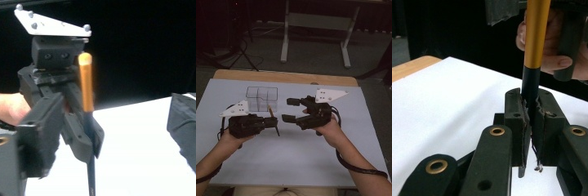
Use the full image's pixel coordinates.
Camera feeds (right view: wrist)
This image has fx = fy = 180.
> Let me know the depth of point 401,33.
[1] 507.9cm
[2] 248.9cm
2
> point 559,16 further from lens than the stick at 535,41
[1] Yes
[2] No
1
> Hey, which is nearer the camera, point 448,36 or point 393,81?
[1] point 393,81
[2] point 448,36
1
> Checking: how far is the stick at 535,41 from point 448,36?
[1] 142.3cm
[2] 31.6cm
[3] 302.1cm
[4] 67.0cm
1
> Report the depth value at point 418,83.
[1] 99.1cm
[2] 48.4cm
2
